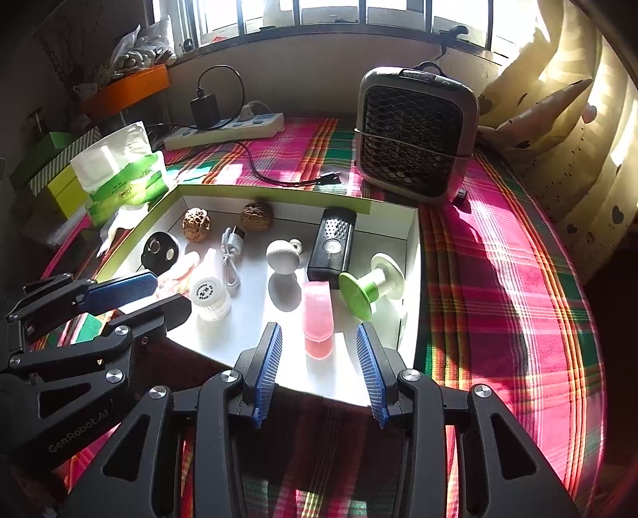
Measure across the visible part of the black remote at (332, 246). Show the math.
True size: about 2.6 cm
Endpoints: (315, 241), (350, 252)
Size in pixels = sqrt((350 - 315)^2 + (252 - 241)^2) = 37 px
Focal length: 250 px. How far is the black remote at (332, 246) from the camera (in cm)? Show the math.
Distance from the camera = focal length * true size / size in pixels = 250 * 2.6 / 37 = 17.6 cm
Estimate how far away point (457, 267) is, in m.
0.182
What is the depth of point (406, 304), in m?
0.152
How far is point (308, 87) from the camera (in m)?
0.433
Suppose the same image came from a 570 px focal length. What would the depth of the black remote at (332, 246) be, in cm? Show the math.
Distance from the camera = focal length * true size / size in pixels = 570 * 2.6 / 37 = 40.1 cm
